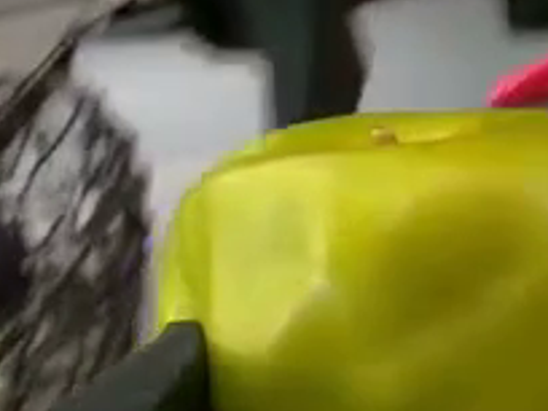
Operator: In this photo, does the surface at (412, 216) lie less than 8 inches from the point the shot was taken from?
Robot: yes
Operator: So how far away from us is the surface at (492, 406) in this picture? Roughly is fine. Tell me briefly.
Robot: About 3 inches.
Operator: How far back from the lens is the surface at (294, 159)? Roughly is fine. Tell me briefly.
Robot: 4 inches or so.
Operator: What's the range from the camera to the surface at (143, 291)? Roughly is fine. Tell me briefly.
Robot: Roughly 16 inches from the viewpoint.
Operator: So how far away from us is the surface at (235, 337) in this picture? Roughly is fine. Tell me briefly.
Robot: Its depth is about 4 inches.
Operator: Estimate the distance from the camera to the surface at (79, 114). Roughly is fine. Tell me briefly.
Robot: 19 inches from the camera.
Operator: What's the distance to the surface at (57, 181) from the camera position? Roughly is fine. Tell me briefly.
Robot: The camera is 21 inches from the surface at (57, 181).
